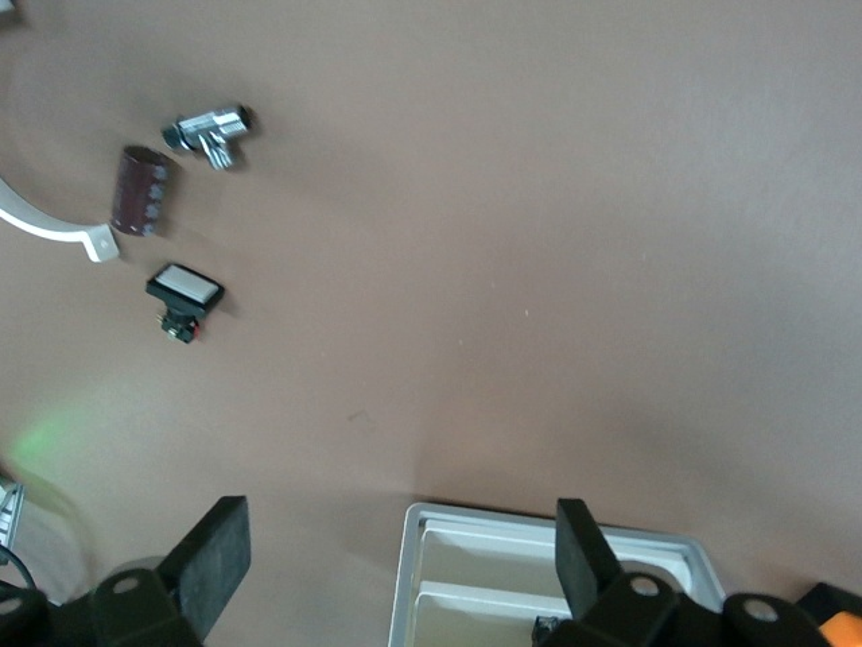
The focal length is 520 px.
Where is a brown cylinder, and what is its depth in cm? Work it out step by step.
Location: (142, 178)
Edges: (131, 233), (148, 148)
Span in pixels = sqrt((148 - 131)^2 + (233 - 148)^2) = 87 px
Real span: about 6.4 cm
Distance from the camera = focal length * real span / span in pixels = 520 * 6.4 / 87 = 38.3 cm
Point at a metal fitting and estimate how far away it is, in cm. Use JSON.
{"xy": [205, 134], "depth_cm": 35.9}
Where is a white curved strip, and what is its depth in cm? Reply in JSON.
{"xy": [97, 239], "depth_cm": 40.7}
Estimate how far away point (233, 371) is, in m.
0.473
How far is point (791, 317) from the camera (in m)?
0.395
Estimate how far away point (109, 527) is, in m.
0.595
